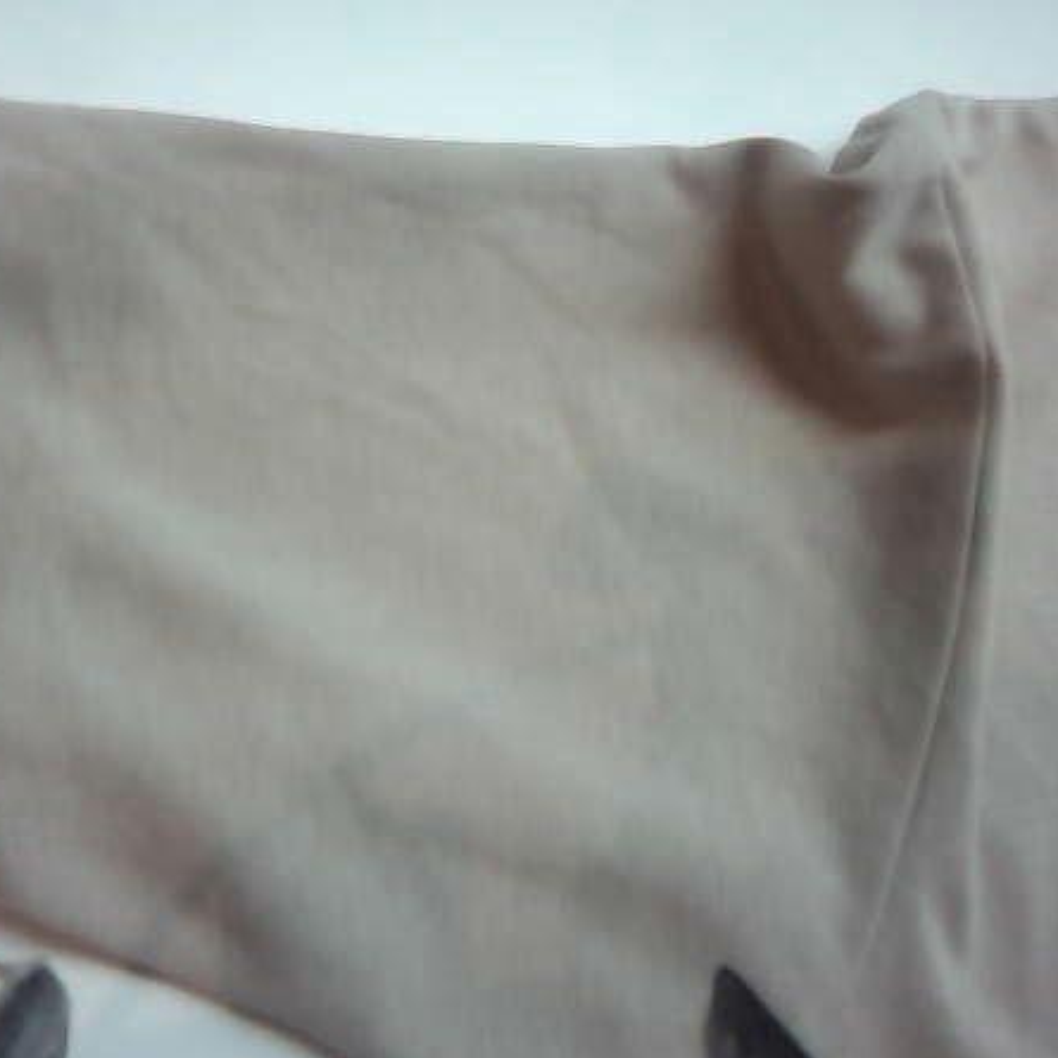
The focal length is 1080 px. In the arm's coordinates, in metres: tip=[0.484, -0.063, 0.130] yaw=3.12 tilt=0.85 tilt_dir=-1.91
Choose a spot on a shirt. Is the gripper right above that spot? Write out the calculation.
Shirt: at (417, 597)
Spot straight below the gripper: (237, 952)
Error right in the image ≈ 0.026 m
Error up in the image ≈ 0.060 m
Image right, in the arm's axes = (cos(yaw), sin(yaw)) = (cos(3.12), sin(3.12)) = (-1.000, 0.022)
Image up, in the arm's axes = (-sin(yaw), cos(yaw)) = (-0.022, -1.000)
Move = error right × image right + error up × image up = 0.026 × (-1.000, 0.022) + 0.060 × (-0.022, -1.000) = (-0.027, -0.059) m
New position = tip + move = (0.484, -0.063) + (-0.027, -0.059) = (0.457, -0.122) m
Length of the move = √((-0.027)² + (-0.059)²) = 0.065 m
Lined up (within 0.02 m)? 0.065 ≥ 0.02, so no
